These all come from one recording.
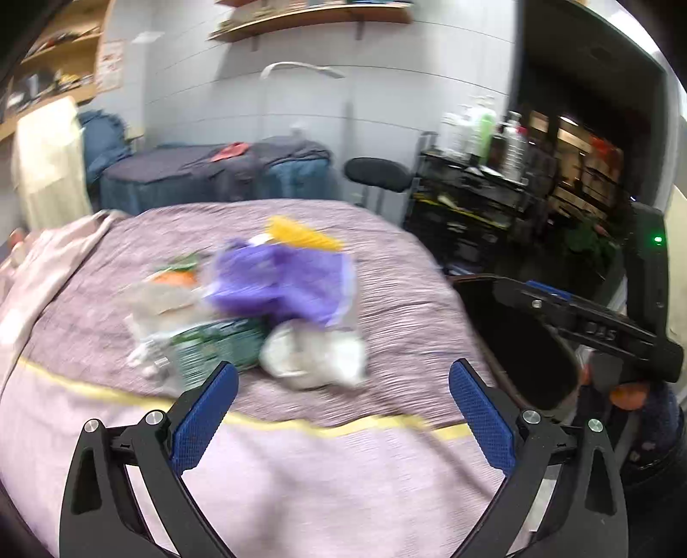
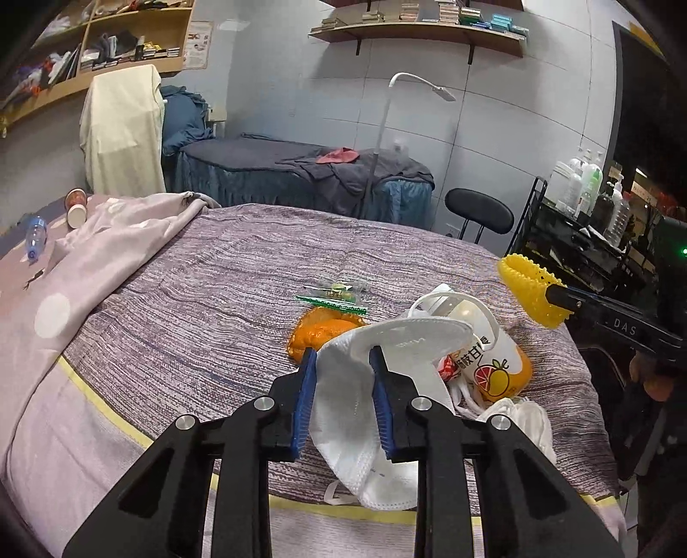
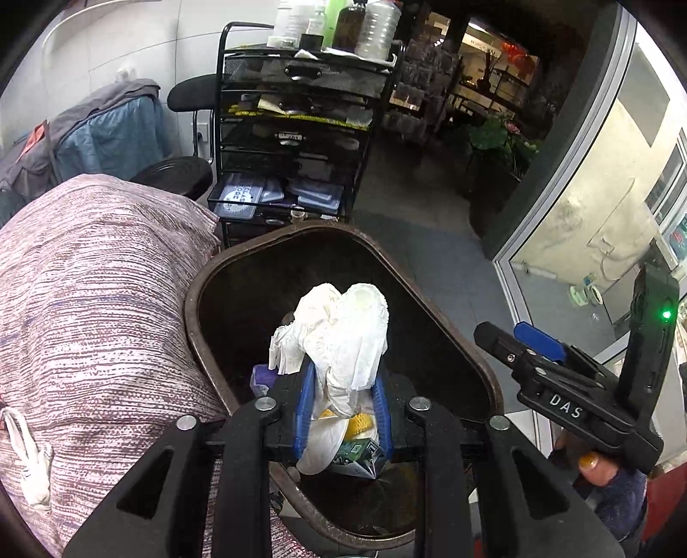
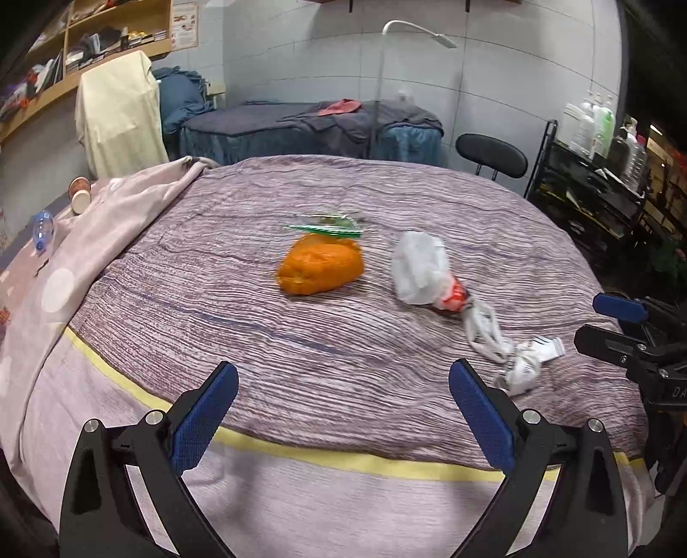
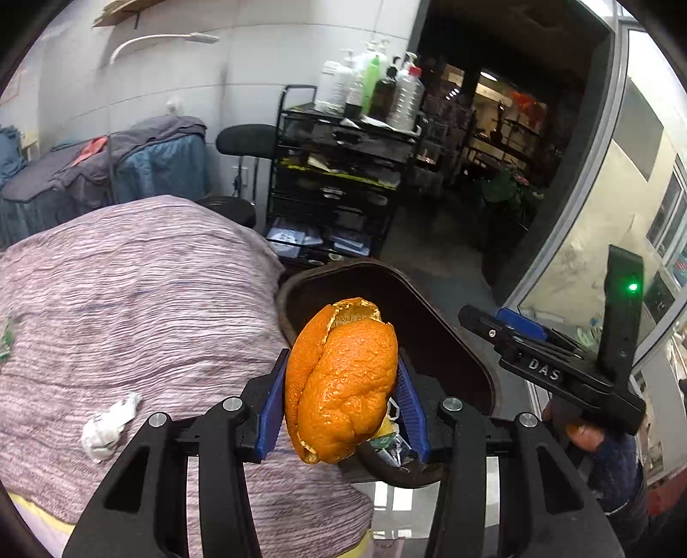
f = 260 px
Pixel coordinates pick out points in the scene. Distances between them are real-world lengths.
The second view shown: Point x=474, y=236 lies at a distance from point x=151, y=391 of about 48.1 inches.
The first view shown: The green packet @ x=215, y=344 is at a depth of 7.1 inches.
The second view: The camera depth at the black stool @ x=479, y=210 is 37.4 inches.
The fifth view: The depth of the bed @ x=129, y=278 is 8.2 inches.
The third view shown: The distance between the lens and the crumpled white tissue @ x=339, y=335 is 4.1 inches.
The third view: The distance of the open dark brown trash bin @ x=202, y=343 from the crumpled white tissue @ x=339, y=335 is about 5.2 inches.
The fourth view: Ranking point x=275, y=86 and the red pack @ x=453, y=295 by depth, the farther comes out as point x=275, y=86.
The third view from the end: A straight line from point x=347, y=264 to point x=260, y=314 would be 5.1 inches long.
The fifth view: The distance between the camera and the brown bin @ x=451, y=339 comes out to 13.4 inches.
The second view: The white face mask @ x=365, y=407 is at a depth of 4.9 inches.
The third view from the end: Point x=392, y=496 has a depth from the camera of 10.0 inches.
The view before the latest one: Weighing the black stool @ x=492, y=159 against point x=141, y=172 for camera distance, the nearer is point x=141, y=172.
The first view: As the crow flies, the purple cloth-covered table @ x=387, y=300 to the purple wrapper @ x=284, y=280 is 5.6 inches.
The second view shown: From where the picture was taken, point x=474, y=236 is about 42.4 inches away.
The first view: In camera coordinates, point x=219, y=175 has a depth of 29.2 inches.
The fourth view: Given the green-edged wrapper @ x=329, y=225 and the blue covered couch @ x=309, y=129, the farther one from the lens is the blue covered couch.
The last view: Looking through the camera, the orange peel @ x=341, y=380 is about 3.5 inches away.
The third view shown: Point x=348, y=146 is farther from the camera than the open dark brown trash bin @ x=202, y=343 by 13.4 inches.
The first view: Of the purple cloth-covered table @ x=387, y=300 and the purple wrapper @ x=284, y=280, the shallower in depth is the purple wrapper.
